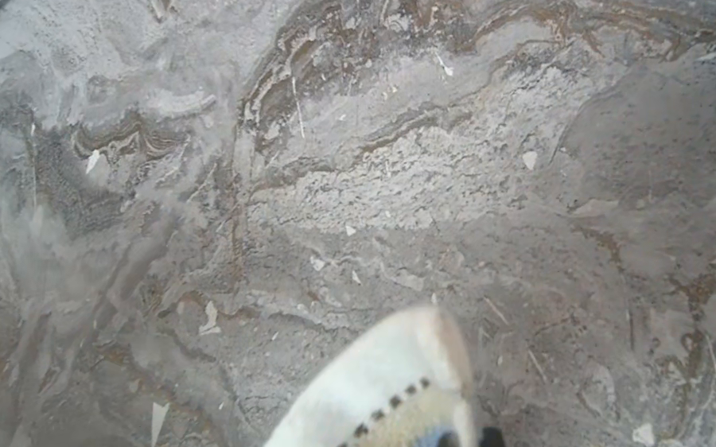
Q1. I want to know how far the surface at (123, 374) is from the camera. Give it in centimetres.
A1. 28.2

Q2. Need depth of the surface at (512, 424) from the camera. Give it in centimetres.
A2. 17.4

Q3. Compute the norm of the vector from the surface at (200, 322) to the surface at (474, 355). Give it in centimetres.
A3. 12.8

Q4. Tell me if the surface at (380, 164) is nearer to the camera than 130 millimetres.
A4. Nope

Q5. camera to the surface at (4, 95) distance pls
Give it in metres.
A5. 0.370

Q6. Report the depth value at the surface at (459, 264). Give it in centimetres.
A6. 18.8

